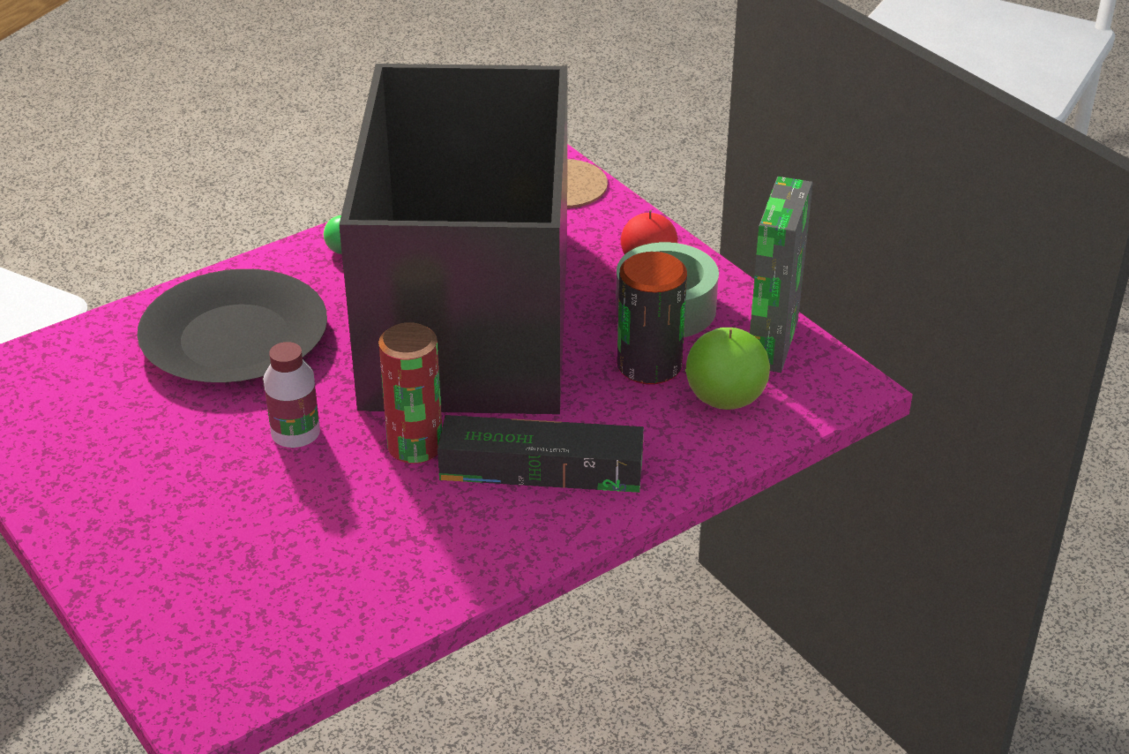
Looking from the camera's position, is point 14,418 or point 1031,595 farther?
point 1031,595

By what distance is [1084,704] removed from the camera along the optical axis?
8.475 ft

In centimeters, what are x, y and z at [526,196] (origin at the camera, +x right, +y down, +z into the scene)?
(-4.2, -19.7, 188.3)

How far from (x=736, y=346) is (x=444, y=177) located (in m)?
0.409

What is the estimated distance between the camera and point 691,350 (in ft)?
5.520

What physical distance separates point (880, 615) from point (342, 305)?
3.279 feet

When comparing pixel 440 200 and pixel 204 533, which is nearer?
pixel 204 533

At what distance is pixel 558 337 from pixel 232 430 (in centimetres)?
33.2

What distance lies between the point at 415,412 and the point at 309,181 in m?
2.203

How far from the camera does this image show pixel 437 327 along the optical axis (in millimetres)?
1632

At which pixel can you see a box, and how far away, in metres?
(781, 267), 1.667 metres

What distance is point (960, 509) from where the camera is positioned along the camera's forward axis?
2.197 metres

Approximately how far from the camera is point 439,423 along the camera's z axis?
162.6 cm

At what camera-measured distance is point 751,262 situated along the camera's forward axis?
93.56 inches

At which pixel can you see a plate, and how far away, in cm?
[229, 323], 180.3 cm

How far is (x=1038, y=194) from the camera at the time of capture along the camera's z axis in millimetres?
1880

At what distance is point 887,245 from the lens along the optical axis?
2.123 metres

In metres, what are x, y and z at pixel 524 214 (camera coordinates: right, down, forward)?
(-0.044, -0.178, 1.898)

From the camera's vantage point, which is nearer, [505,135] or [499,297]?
[499,297]
